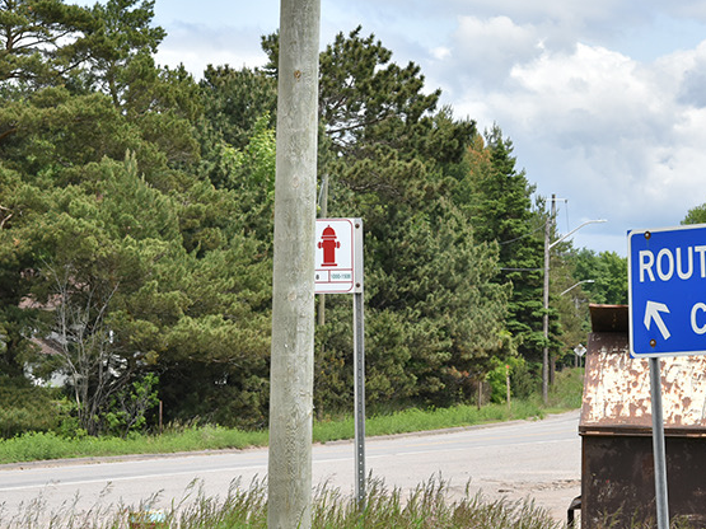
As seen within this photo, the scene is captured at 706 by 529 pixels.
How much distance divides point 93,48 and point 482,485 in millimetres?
20222

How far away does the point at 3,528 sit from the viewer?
39.0 ft

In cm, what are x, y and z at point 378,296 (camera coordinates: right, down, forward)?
(92, 118, 4819)

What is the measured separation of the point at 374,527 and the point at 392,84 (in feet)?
130

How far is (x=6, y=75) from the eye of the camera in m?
33.1

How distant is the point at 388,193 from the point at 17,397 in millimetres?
18276

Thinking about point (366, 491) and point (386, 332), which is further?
point (386, 332)

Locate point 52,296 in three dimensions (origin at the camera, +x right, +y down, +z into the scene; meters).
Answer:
(-7.53, 0.81, 32.82)

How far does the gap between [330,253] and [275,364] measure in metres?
4.13

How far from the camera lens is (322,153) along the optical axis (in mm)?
45603

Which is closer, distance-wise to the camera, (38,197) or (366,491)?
(366,491)

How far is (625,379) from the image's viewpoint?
7903mm

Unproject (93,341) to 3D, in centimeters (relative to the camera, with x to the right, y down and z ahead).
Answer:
(-656, 194, 3315)

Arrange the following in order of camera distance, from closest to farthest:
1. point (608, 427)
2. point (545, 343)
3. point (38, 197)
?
1. point (608, 427)
2. point (38, 197)
3. point (545, 343)

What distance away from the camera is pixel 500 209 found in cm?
7457

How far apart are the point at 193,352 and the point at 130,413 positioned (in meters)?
2.71

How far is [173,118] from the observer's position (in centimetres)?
3728

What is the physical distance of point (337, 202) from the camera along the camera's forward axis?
145 feet

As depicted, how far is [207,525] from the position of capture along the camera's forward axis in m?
8.13

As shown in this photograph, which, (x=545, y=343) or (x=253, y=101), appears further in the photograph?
(x=545, y=343)

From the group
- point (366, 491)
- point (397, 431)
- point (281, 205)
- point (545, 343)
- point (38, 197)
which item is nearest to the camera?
point (281, 205)

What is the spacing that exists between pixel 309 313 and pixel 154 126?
31.0m

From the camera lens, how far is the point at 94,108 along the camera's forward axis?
106ft
